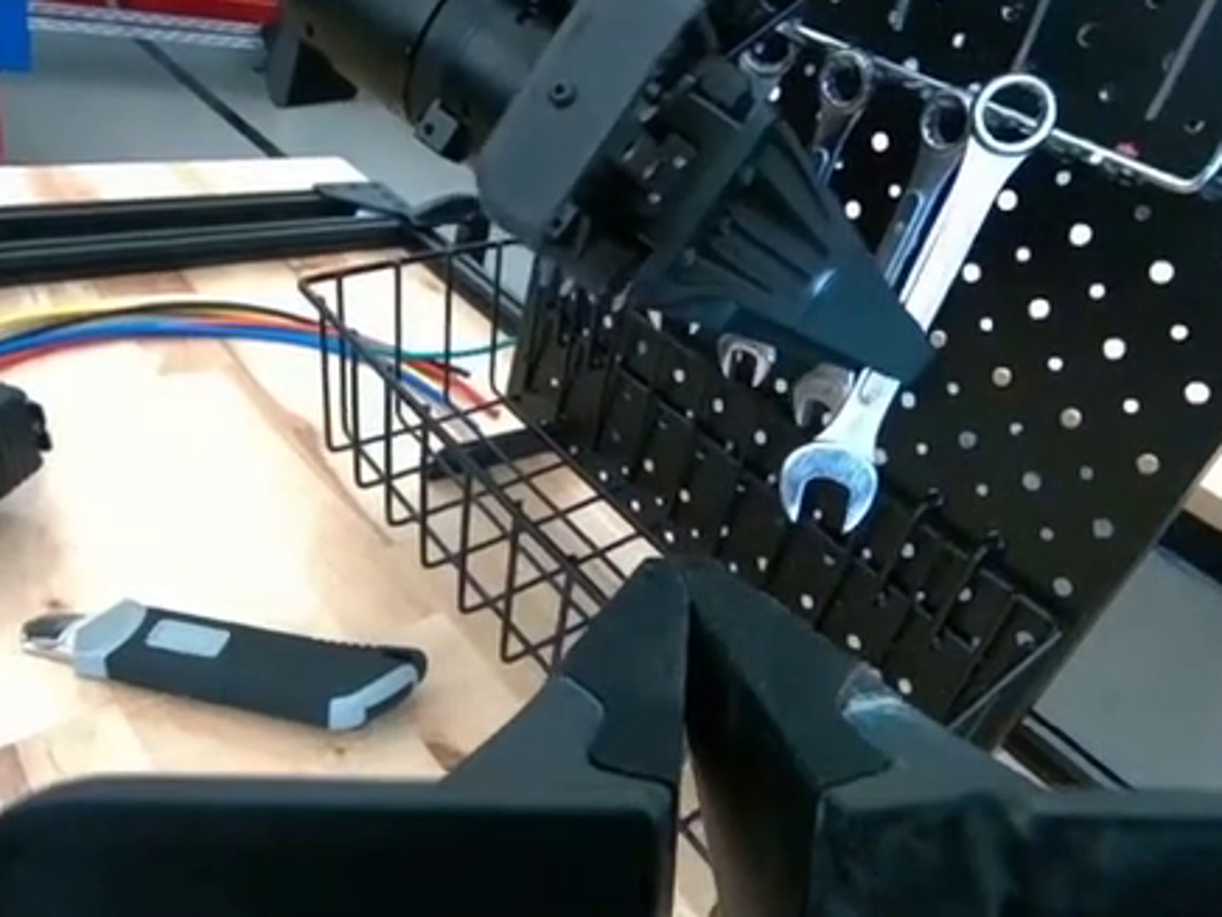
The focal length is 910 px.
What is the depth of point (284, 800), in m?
0.034
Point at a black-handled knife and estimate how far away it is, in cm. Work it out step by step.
Pixel: (323, 685)
Opposite edges: (23, 630), (407, 694)
Apparent span = sqrt((407 - 23)**2 + (694 - 630)**2) = 389 px
True span ~ 15.1 cm
Depth = focal length * true span / apparent span = 910 * 15.1 / 389 = 35.3 cm
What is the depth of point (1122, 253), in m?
0.267
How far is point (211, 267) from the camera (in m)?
0.613
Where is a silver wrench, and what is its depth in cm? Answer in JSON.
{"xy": [847, 71], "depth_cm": 31.7}
